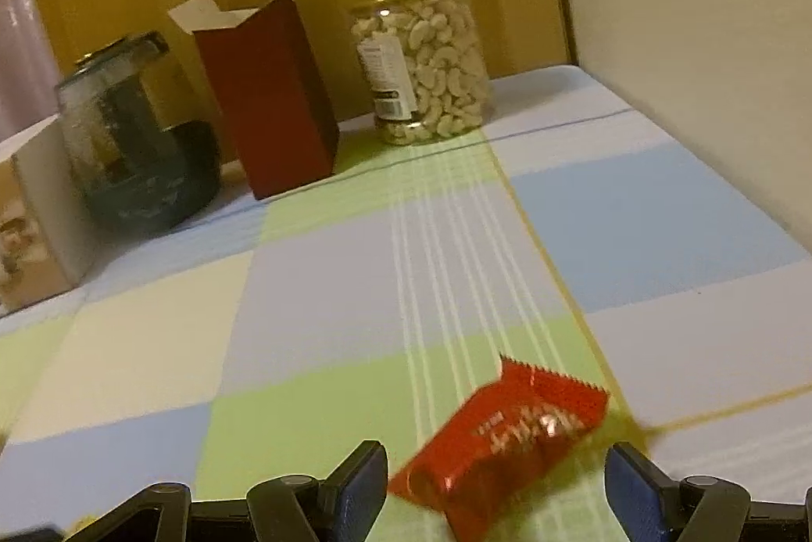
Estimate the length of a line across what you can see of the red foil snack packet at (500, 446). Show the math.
True size ≈ 5.8 cm
Opposite edges: (439, 512), (567, 375)
Size in pixels = sqrt((567 - 439)^2 + (512 - 375)^2) = 187 px
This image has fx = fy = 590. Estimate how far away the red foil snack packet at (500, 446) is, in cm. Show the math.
Depth = focal length * true size / size in pixels = 590 * 5.8 / 187 = 18.3 cm
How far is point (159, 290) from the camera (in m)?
0.358
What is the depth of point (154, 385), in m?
0.275
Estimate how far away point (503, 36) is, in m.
0.517
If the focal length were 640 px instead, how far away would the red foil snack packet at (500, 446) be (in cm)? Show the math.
Depth = focal length * true size / size in pixels = 640 * 5.8 / 187 = 19.9 cm
